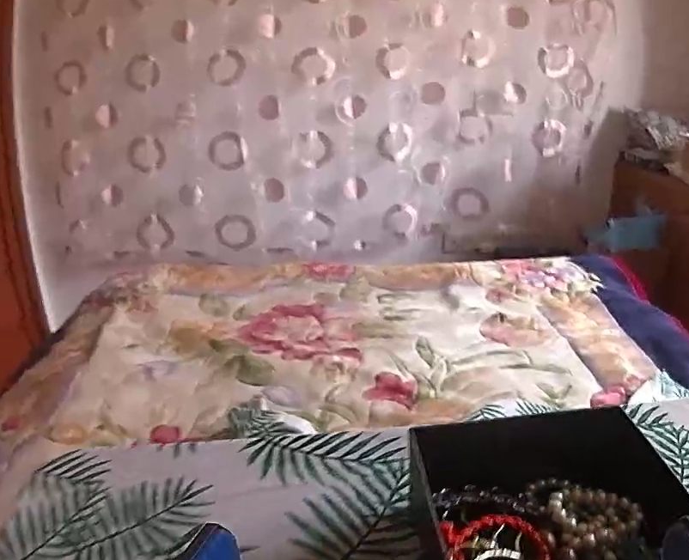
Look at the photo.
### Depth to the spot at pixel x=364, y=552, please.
255 mm

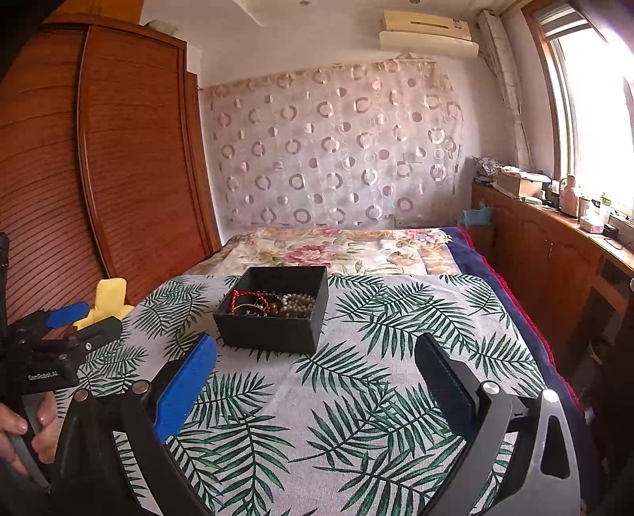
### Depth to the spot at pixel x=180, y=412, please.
66 mm

